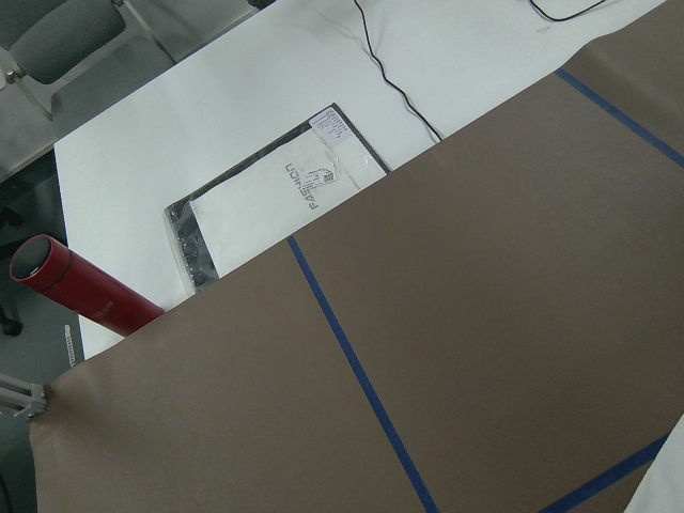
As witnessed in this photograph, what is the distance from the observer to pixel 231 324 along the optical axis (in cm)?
60.1

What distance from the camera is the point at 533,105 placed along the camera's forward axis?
61.3cm

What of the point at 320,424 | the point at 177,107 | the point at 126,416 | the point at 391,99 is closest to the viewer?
the point at 320,424

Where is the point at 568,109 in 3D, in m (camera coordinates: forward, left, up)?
(0.594, -0.269, 0.179)

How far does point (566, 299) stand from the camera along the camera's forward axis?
1.600ft

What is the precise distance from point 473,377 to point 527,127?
31.4cm

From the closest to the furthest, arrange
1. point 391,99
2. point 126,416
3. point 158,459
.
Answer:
1. point 158,459
2. point 126,416
3. point 391,99

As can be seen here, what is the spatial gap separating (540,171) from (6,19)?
1972 millimetres

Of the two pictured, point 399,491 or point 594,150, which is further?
point 594,150

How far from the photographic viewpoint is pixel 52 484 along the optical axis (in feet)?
1.885

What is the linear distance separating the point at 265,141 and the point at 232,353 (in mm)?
449

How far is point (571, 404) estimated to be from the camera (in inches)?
17.40

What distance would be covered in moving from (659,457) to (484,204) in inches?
11.63

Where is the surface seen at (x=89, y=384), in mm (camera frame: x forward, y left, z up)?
(625, 319, -157)

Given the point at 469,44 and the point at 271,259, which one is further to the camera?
the point at 469,44

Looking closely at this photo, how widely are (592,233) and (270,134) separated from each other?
58.3 centimetres

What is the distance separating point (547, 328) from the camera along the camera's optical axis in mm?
480

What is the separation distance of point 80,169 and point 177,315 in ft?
1.920

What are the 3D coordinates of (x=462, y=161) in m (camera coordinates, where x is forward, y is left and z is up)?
(0.607, -0.146, 0.119)

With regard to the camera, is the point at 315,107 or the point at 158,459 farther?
the point at 315,107

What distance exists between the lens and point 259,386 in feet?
1.804

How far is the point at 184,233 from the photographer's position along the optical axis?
2.771ft

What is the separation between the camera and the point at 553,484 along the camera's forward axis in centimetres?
41.7
